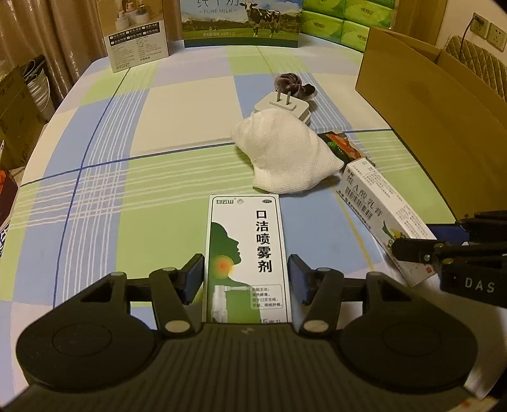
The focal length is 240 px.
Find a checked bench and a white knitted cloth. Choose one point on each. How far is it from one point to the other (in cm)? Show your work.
Checked bench: pixel (105, 196), depth: about 21.8 cm
White knitted cloth: pixel (285, 155), depth: about 20.7 cm
Difference across the image: about 18.9 cm
Depth difference = 21.8 - 20.7 = 1.1 cm
Distance = sqrt(difference across the image^2 + depth difference^2) = sqrt(18.9^2 + 1.1^2) = 18.9 cm
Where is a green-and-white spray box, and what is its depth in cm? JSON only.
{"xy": [246, 257], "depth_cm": 14.0}
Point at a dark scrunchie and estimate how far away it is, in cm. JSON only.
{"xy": [293, 84], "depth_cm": 27.8}
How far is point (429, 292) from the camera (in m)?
0.158
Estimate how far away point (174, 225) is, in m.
0.202
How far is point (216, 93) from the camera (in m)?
0.329
